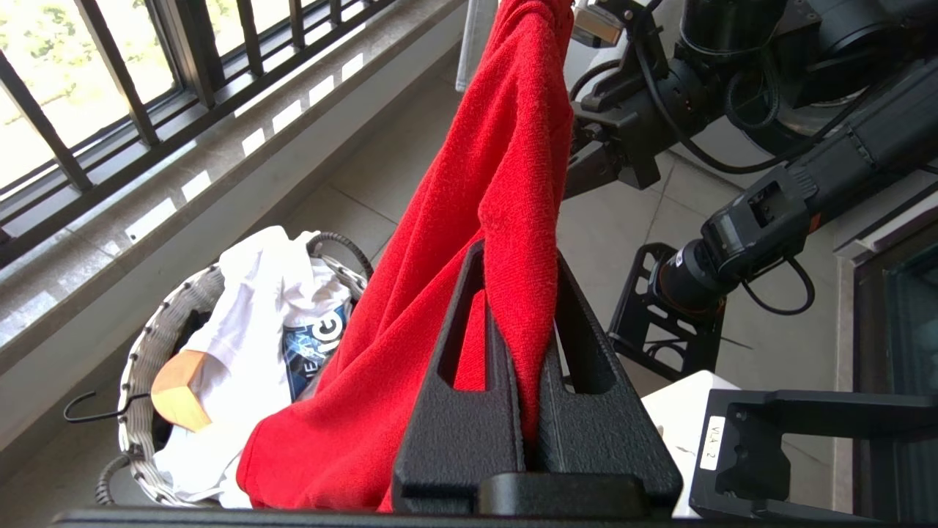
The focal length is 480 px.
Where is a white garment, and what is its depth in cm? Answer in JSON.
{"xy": [284, 290], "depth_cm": 70.5}
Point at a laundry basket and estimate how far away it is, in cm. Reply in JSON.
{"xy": [196, 294], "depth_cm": 70.8}
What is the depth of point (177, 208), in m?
0.83
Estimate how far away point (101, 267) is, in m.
0.74
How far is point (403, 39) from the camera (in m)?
1.23
